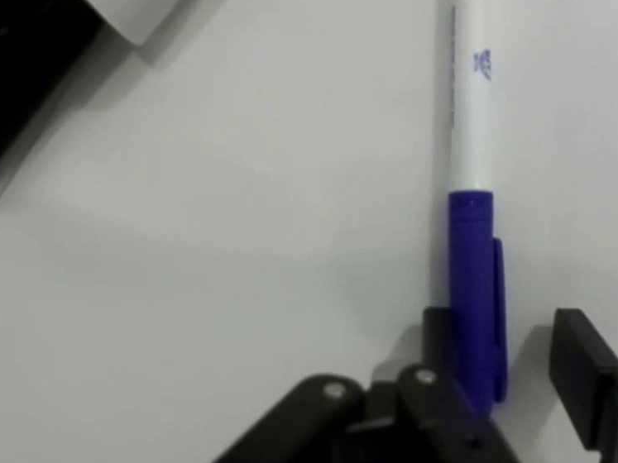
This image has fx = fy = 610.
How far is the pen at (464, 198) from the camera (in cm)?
16.3
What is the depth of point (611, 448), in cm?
13.0
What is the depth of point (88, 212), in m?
0.163
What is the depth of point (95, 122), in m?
0.163
